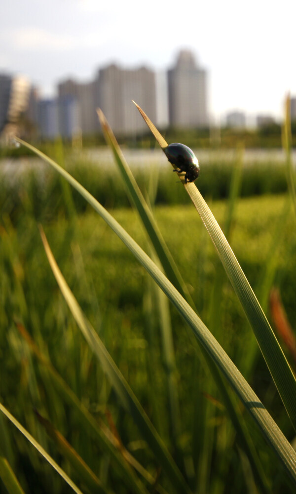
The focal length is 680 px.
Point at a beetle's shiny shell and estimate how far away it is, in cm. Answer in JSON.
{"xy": [183, 160], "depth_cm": 11.3}
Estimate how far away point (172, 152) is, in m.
0.11
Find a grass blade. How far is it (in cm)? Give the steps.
Position in the image: (144, 212)
Edges: (96, 110), (193, 306)
Size in the image = sqrt((193 - 96)^2 + (306 - 110)^2) = 219 px
Physical size ≈ 4.1 cm
Depth = focal length * physical size / size in the image = 680 * 4.1 / 219 = 12.7 cm
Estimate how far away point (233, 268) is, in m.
0.10
